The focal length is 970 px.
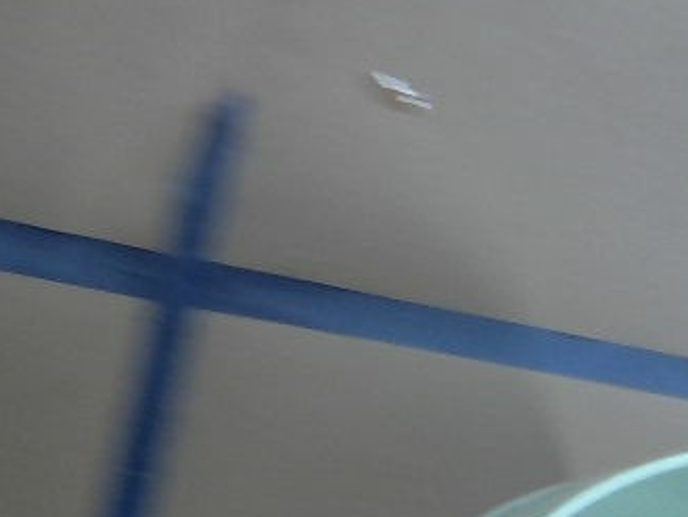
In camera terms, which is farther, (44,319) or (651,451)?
(651,451)

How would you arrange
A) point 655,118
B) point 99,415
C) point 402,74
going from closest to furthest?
point 99,415 < point 402,74 < point 655,118

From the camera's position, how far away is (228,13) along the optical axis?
209mm

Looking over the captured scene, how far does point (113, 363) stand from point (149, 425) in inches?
0.59

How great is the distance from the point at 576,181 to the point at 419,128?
0.041 m

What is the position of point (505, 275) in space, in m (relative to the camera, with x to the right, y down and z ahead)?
(0.037, 0.004, 0.228)

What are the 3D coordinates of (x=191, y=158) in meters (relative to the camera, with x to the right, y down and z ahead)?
(-0.032, -0.021, 0.205)

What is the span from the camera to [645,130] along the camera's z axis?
0.242 m

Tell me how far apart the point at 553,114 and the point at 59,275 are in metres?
0.119

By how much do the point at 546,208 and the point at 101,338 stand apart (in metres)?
0.107

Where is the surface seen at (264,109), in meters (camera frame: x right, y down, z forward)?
(-0.017, -0.032, 0.211)

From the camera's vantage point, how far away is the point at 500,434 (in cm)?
22.6

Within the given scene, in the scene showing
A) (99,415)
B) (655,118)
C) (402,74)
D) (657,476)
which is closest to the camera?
(657,476)

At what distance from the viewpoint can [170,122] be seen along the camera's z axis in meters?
0.204

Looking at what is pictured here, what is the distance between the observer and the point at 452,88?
22.5cm

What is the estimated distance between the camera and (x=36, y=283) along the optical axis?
0.635 feet

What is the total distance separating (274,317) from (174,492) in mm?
43

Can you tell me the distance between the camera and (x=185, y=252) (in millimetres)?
203

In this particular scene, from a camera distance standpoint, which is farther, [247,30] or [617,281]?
[617,281]

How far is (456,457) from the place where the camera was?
223mm

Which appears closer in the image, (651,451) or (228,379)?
(228,379)

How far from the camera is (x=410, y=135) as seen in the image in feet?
0.727

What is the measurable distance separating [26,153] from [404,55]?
86mm
